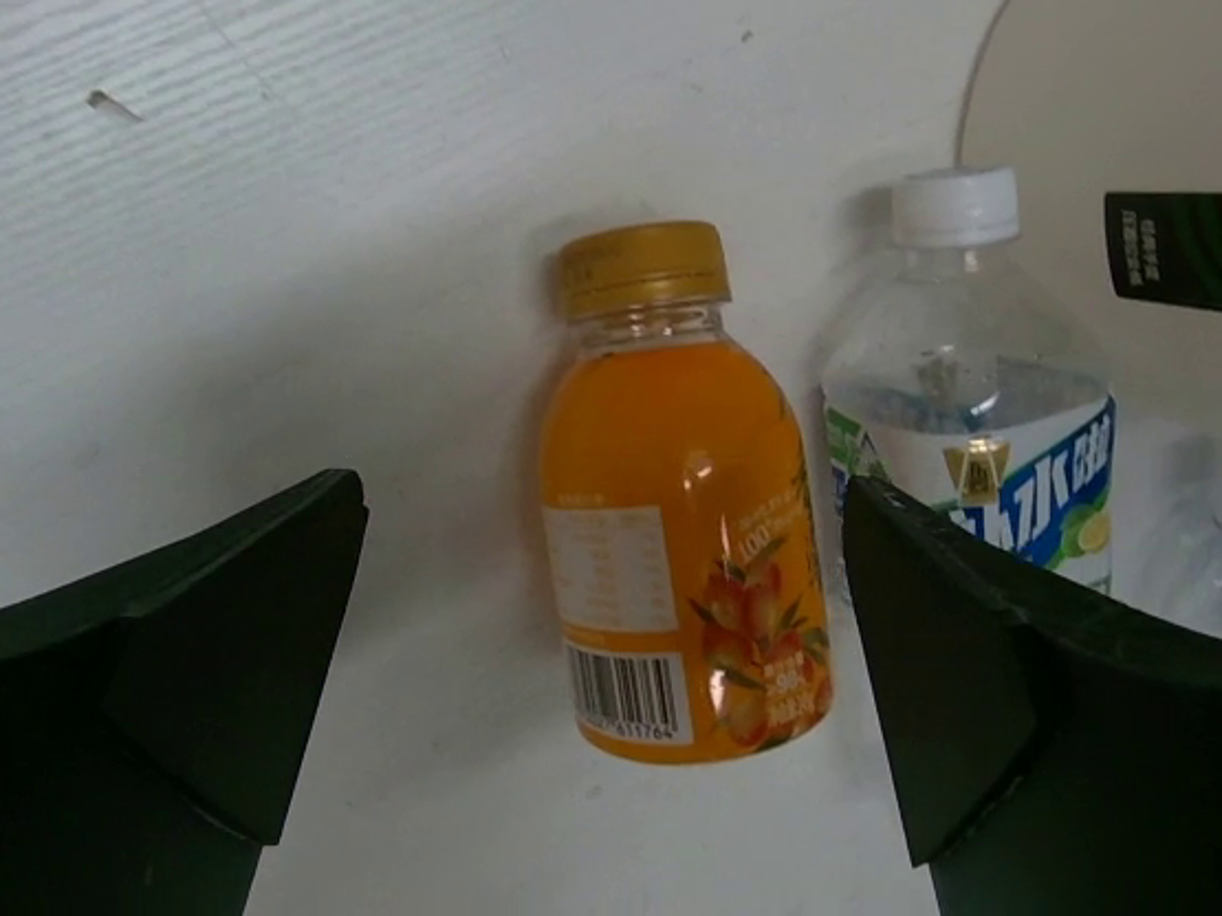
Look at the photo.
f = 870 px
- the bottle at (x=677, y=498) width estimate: 0.058 m
